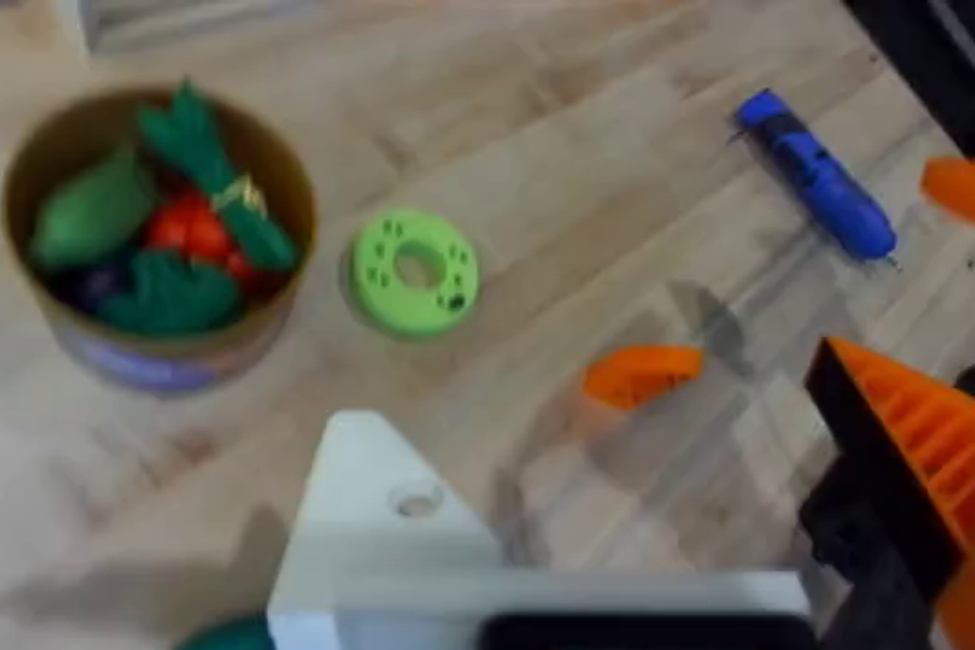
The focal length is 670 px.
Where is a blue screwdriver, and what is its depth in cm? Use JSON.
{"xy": [845, 211], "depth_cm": 64.6}
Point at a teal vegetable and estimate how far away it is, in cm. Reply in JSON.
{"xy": [96, 209], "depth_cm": 32.1}
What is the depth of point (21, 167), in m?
0.303
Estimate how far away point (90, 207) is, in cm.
31.9
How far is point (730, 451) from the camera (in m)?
0.527
